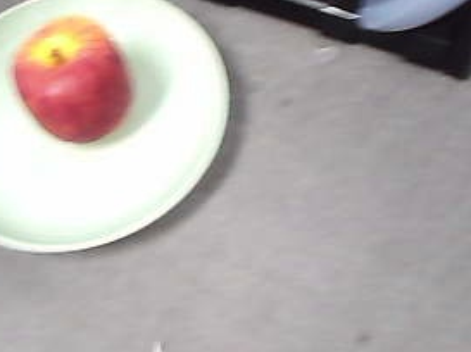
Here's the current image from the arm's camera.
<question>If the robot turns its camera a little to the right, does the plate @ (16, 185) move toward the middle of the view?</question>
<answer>no</answer>
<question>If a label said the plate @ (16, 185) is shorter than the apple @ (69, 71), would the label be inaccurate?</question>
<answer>yes</answer>
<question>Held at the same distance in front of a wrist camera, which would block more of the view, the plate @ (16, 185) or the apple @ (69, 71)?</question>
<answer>the plate</answer>
